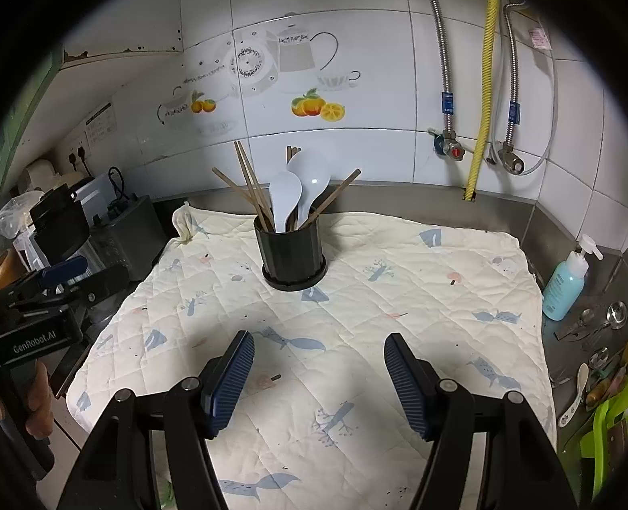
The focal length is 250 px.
What's the as-the-crow-flies distance from the spot at x=485, y=307 to the spot at x=346, y=68?
[A] 102.6 cm [B] 69.5 cm [C] 47.1 cm [D] 151.5 cm
C
Distance of the tiled wall at x=434, y=169 from the lens?
[A] 42.9 cm [B] 192.1 cm [C] 90.8 cm [D] 406.6 cm
A
Along the viewing direction, how far away is the spot at x=511, y=280?
[A] 62.5 cm [B] 18.5 cm [C] 34.0 cm [D] 114.6 cm
C
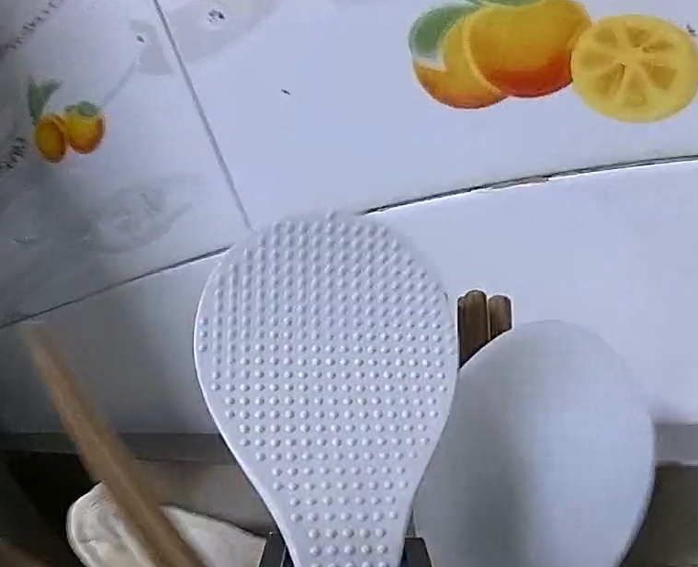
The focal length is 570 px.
What's the as-the-crow-flies distance from the spot at x=332, y=7 to the white rice paddle at x=330, y=409?
[A] 25.1 cm [B] 15.6 cm
B
Distance of the white rice paddle at x=330, y=409 from the lens?
[A] 21.6 cm [B] 40.6 cm [C] 11.5 cm
C
Along the viewing direction, how far away is the spot at x=430, y=349?
[A] 7.1 cm [B] 20.5 cm [C] 12.0 cm
C
